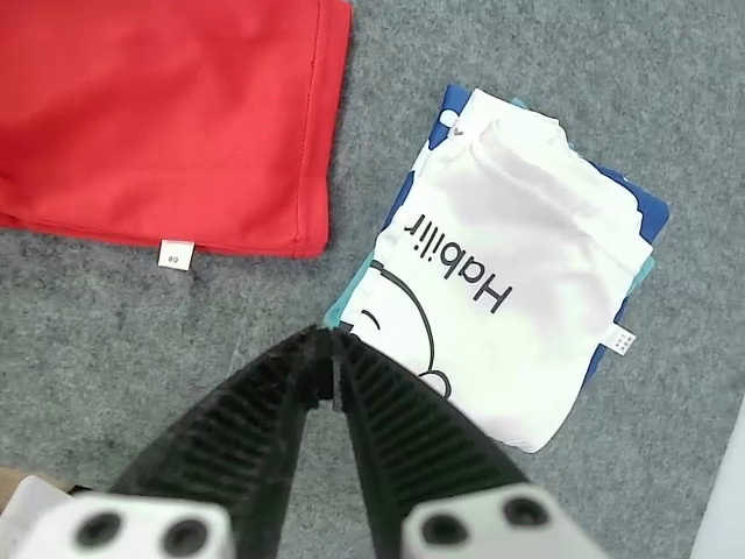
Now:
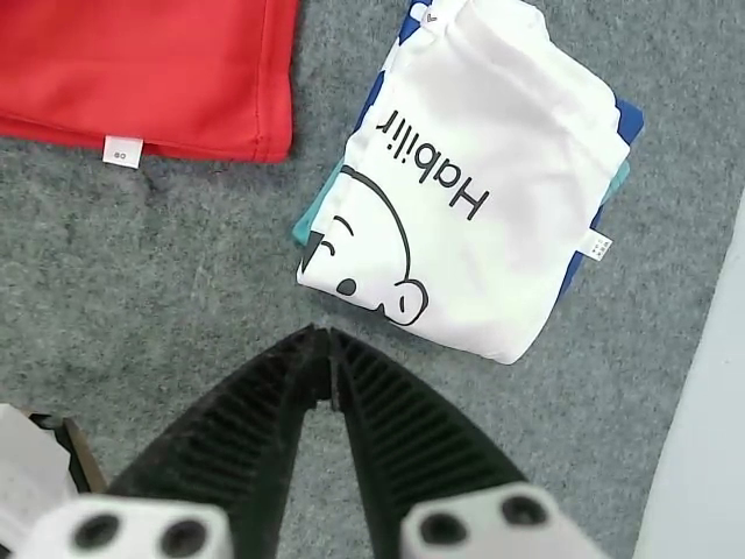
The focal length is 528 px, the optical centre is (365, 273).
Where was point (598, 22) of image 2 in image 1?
[624, 117]
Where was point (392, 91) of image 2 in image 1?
[421, 193]
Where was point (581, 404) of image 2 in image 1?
[609, 488]
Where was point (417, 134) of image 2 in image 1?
[443, 234]
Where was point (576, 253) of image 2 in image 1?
[600, 345]
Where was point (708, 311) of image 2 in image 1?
[743, 395]
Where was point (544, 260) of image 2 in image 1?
[567, 353]
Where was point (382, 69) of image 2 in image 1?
[412, 168]
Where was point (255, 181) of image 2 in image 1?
[290, 271]
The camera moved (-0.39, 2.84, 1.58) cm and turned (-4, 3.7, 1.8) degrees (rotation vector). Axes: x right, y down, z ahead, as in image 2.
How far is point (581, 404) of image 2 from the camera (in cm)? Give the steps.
In image 1: (609, 488)
Lens distortion: small
Without the rotation = (609, 488) rotated by (4, -3.7, -1.8) degrees = (569, 434)
Parallax in y = 434 - 404 = 30 px
Pixels from centre = 434 - 273 = 161 px
Depth = (focal length × move down - pixels from centre × move ahead) / parallax = (528 × 2.84 - 161 × 1.58) / 30 = (1499.52 - 254.38) / 30 = 1245.14 / 30 = 41.5 cm
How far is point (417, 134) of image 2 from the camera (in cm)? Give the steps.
In image 1: (443, 234)
Lens distortion: small
Without the rotation = (443, 234) rotated by (4, -3.7, -1.8) degrees = (407, 195)
Parallax in y = 195 - 134 = 61 px
Pixels from centre = 195 - 273 = -78 px
Depth = (focal length × move down - pixels from centre × move ahead) / parallax = (528 × 2.84 - (-78) × 1.58) / 61 = (1499.52 - (-123.24)) / 61 = 1622.76 / 61 = 26.6 cm
